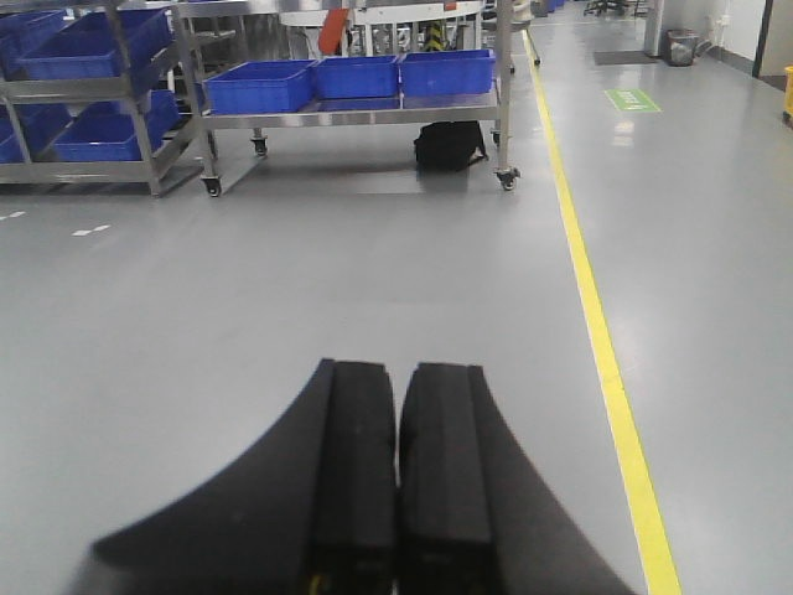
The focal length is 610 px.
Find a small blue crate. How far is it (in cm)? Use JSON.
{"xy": [257, 87], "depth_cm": 273.3}
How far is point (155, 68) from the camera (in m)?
2.972
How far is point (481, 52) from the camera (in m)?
3.028
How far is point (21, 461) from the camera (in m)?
1.411
